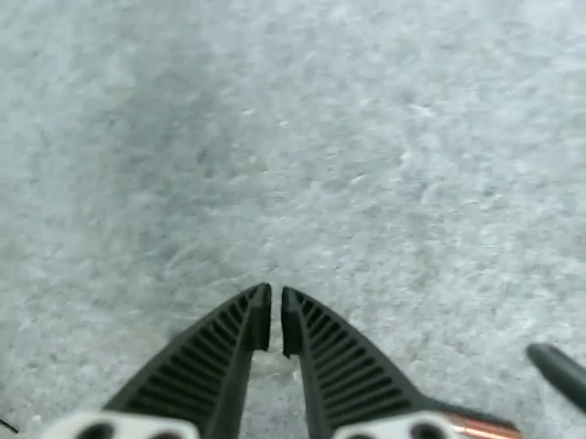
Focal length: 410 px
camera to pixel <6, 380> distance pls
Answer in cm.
Looks like 26.7 cm.
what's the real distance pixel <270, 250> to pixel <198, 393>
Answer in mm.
Approximately 156 mm.
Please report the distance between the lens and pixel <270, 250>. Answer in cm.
23.8 cm from the camera.
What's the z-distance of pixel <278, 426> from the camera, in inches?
9.1 in.
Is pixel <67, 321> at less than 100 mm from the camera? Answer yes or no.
no
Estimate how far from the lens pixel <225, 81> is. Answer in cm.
Close to 24.9 cm.
